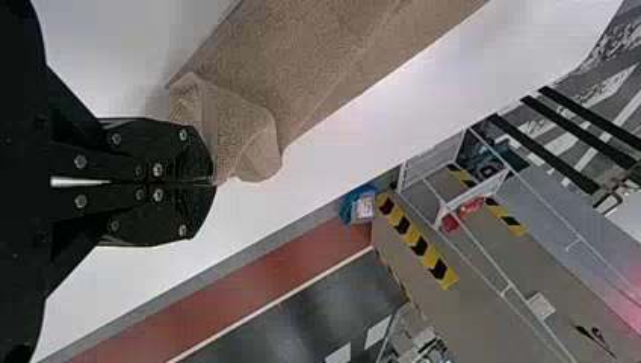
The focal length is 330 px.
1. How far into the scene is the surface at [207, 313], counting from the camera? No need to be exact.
About 2.4 m.
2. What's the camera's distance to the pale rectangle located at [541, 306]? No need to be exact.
About 1.9 m.
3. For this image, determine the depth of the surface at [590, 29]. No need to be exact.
About 0.6 m.
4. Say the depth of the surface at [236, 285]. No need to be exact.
About 2.4 m.
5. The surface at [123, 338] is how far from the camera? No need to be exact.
About 2.1 m.
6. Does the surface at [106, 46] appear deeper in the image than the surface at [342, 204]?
No.
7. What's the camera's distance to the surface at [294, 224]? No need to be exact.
About 2.2 m.
